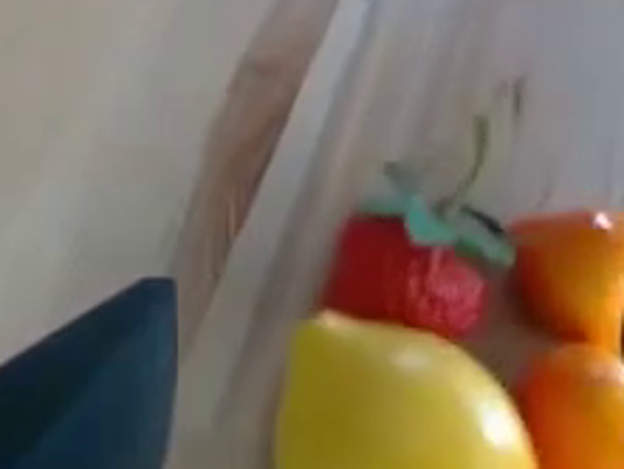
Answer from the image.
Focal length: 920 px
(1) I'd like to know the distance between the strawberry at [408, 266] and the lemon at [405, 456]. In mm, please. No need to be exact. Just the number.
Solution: 37
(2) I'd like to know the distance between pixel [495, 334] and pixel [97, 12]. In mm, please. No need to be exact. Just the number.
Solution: 117
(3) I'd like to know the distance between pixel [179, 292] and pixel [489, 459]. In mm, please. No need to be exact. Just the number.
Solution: 72
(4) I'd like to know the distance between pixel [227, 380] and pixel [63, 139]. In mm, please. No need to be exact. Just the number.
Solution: 63
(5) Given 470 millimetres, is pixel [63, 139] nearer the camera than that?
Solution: Yep.
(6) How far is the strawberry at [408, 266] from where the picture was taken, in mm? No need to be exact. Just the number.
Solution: 173
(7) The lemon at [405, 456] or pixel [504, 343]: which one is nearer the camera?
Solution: lemon at [405, 456]
